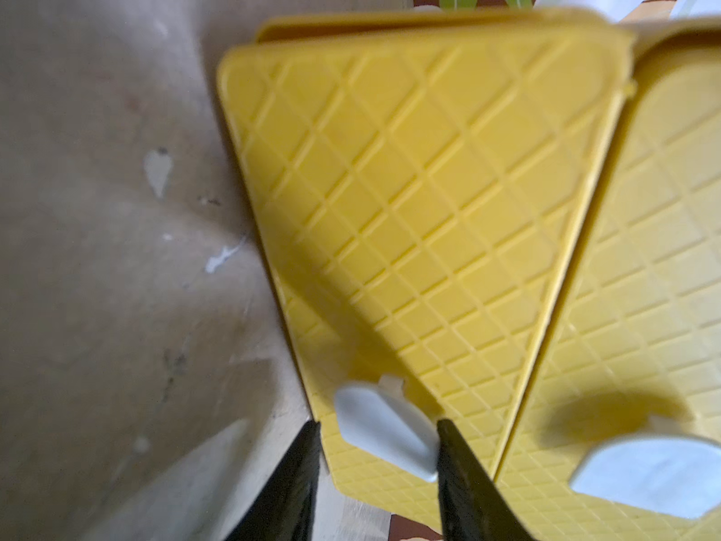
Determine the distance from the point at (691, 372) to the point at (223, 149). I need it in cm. 11.6 cm
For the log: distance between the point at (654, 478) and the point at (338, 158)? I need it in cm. 10.6 cm
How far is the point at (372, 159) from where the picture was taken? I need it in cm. 6.0 cm
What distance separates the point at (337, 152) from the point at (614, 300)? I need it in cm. 6.5 cm
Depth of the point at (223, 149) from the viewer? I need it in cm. 6.9 cm
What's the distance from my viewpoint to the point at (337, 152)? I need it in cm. 6.2 cm
